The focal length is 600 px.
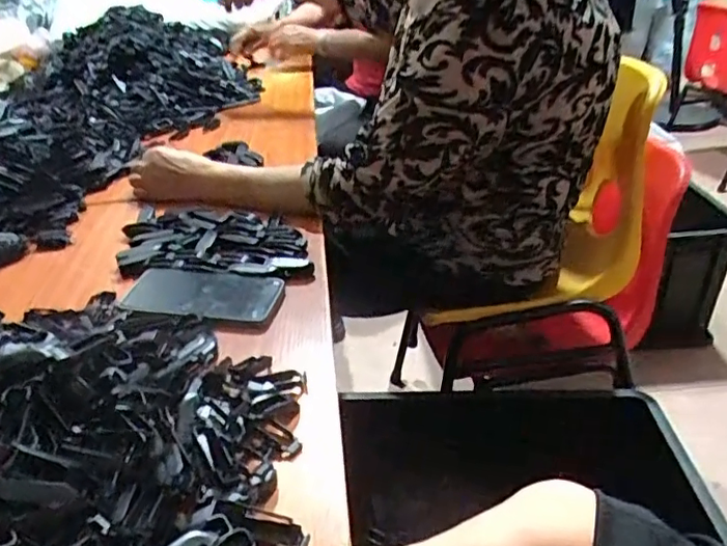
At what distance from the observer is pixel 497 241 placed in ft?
2.748

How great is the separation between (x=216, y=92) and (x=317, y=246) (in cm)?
74.0

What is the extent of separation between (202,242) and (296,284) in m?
0.145

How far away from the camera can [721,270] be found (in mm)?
1394

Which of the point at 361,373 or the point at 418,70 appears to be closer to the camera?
the point at 418,70

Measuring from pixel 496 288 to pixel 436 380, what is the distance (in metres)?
0.515

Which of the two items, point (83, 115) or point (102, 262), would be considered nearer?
point (102, 262)

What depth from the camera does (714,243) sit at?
1.335 m

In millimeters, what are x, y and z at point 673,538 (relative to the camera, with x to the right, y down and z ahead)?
(202, 174, 405)

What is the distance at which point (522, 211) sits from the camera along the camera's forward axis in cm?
82.5

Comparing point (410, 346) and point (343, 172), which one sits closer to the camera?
point (343, 172)

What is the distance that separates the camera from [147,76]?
1.268 m

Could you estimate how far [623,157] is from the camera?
3.288 ft

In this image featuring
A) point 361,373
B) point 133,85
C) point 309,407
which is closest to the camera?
point 309,407

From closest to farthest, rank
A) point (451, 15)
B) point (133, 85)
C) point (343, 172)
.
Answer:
point (451, 15) < point (343, 172) < point (133, 85)

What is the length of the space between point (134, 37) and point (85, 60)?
0.400 ft

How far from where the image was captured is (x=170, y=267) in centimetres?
66.3

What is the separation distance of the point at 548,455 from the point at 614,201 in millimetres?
458

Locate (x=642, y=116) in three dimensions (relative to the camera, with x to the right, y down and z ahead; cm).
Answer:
(41.0, -23.1, 91.1)

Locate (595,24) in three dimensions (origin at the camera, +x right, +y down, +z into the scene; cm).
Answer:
(29.3, -31.5, 77.7)

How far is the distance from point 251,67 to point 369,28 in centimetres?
56.3

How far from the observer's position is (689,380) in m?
1.331

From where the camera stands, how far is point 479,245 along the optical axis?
2.752ft
